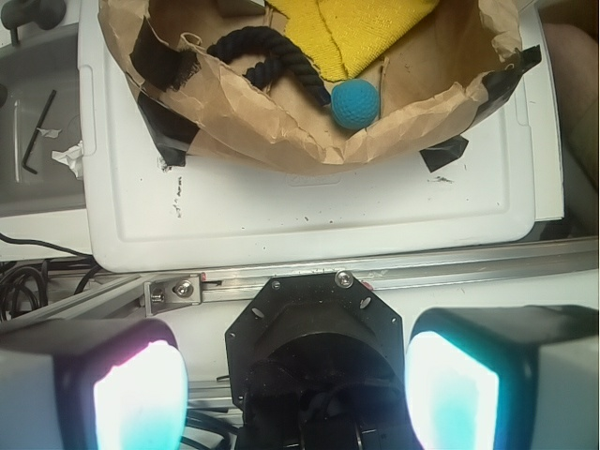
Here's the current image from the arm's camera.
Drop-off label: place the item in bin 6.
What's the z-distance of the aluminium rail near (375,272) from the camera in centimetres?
About 28.4 centimeters
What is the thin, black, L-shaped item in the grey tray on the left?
A hex key
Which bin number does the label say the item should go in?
The label says the item should go in bin 6.
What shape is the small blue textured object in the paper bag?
Round, like a ball
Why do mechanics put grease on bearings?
Grease reduces friction and wear so the bearings turn smoothly and last longer.
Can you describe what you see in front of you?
An open brown paper bag with black tape on it sits on a white plastic surface, holding a yellow cloth, a dark rope and a blue ball. Below it are a metal rail and a black mount, with two brightly glowing parts at the lower left and right. A grey tray with a few items is at the upper left, and some cables are below it.
